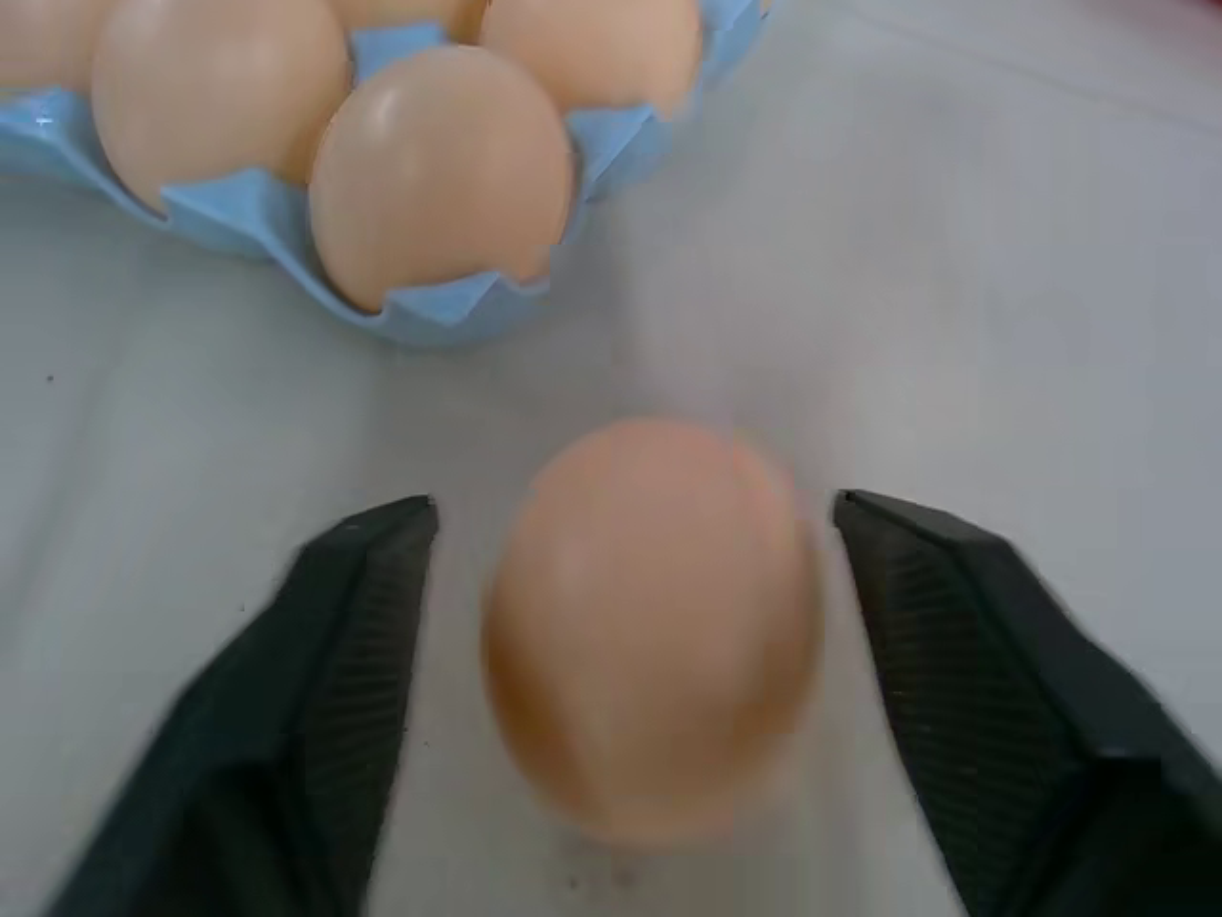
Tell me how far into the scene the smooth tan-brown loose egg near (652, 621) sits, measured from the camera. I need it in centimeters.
7.9 cm
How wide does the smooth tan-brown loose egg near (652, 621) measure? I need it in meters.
0.038 m
